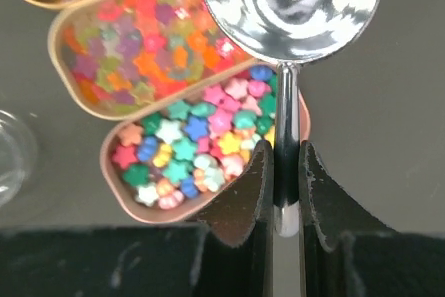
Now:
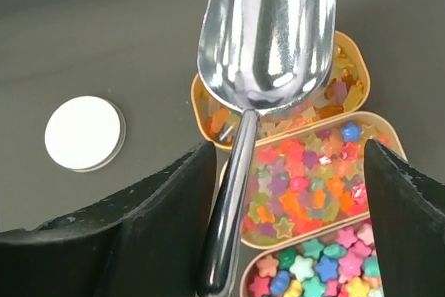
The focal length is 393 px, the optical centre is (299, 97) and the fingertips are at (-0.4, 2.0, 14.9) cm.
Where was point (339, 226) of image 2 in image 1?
[206, 85]
